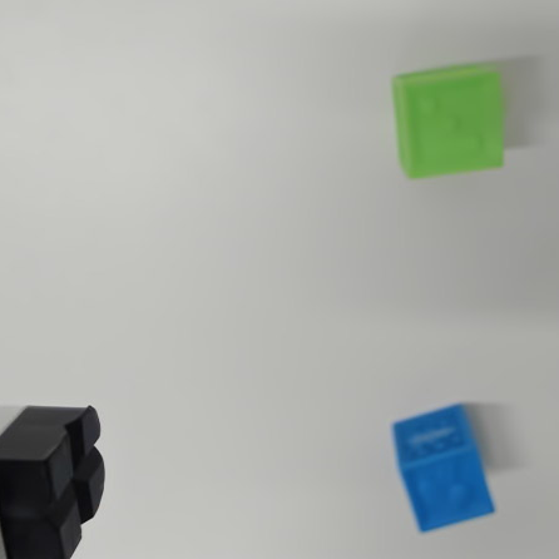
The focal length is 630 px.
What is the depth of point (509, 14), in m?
0.381
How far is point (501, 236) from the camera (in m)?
0.422
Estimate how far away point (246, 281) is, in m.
0.426
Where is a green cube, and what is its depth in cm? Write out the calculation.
Position in the image: (449, 108)
Edge pixels: (444, 69), (456, 171)
Size in the image = sqrt((456 - 444)^2 + (171 - 69)^2) = 103 px
Physical size ≈ 5.7 cm
Depth = focal length * physical size / size in the image = 630 * 5.7 / 103 = 34.9 cm
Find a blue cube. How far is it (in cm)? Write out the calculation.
Position in the image: (440, 465)
Edge pixels: (426, 413), (457, 522)
Size in the image = sqrt((457 - 426)^2 + (522 - 413)^2) = 113 px
Physical size ≈ 7.3 cm
Depth = focal length * physical size / size in the image = 630 * 7.3 / 113 = 40.7 cm
